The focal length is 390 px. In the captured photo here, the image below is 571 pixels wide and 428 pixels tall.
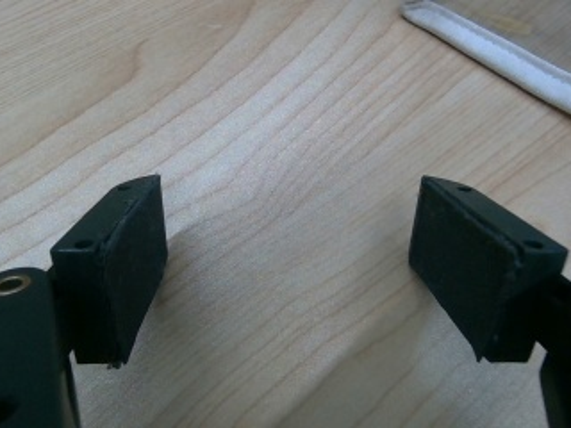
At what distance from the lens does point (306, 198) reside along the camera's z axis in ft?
0.372

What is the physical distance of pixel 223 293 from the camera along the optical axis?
0.100 m

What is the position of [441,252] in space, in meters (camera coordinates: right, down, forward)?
(0.033, 0.008, 0.085)

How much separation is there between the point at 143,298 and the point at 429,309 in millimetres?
70

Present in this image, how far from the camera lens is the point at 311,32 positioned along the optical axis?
0.144m

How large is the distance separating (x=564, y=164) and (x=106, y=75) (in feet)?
0.496

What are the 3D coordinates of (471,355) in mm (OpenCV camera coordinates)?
(45, 35, 96)

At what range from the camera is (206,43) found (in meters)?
0.138

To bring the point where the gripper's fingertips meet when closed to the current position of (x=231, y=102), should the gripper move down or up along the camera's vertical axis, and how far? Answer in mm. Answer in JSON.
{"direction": "up", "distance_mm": 32}

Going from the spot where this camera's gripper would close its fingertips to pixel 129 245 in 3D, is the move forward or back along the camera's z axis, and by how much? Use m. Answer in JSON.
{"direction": "back", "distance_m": 0.034}

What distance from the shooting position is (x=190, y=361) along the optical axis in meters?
0.092

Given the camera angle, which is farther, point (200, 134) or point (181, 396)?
point (200, 134)

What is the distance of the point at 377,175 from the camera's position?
0.388ft

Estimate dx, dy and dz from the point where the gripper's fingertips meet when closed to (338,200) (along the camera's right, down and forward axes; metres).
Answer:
(0.016, 0.001, 0.006)

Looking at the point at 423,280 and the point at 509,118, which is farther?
the point at 509,118

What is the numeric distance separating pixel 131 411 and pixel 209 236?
46 millimetres

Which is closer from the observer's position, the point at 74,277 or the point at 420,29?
the point at 74,277

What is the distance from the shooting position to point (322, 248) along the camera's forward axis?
10.7cm

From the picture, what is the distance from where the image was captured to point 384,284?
0.339ft

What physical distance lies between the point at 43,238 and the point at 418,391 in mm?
105

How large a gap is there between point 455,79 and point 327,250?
0.081m

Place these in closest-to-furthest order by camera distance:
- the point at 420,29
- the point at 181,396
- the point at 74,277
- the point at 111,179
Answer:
the point at 74,277 < the point at 181,396 < the point at 111,179 < the point at 420,29

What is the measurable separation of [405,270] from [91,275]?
77 millimetres

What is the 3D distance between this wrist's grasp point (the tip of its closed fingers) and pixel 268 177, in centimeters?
1.1

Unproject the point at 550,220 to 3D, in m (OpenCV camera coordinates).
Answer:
(0.076, 0.002, 0.115)

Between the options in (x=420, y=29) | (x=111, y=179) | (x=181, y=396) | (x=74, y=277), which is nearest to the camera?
(x=74, y=277)

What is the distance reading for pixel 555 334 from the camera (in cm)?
6.3
